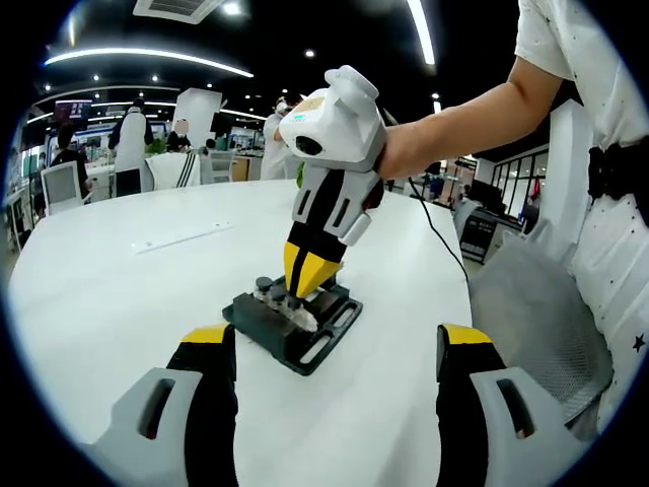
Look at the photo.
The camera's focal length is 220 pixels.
What's the range from the camera to the spot at x=245, y=377? Measure in cm. 16.4 cm
Tell which is farther away: the spot at x=214, y=92 or the spot at x=482, y=204. the spot at x=214, y=92
Pick the nearer of the spot at x=360, y=197 and the spot at x=371, y=114. the spot at x=371, y=114
Out of the spot at x=329, y=90 and the spot at x=170, y=141, which is closer in? the spot at x=329, y=90
How far is it from the spot at x=371, y=114 over to the spot at x=245, y=377? Measure in cm. 26.3 cm
What's the distance between the spot at x=329, y=90 and the spot at x=360, y=197? Measure in cm. 9.2 cm
Taking depth into account, what's the distance between the spot at x=214, y=92 and the spot at x=170, y=141? Measure in cm. 295.8 cm
